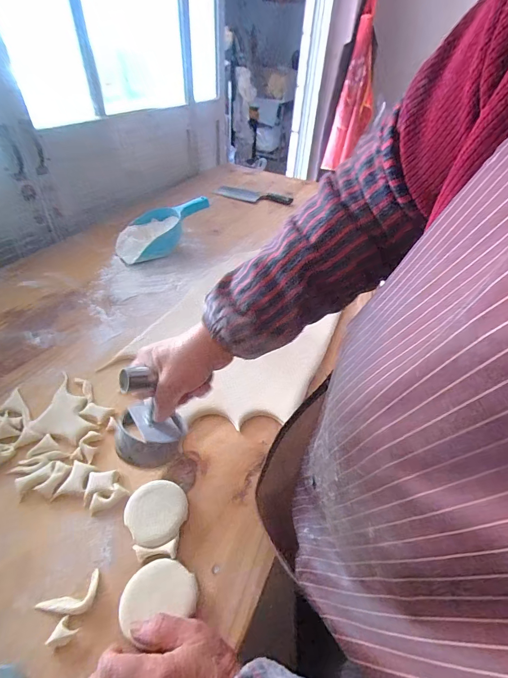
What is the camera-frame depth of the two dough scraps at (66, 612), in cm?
33.6
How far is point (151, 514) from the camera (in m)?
0.402
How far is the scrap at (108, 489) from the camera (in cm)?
42.0
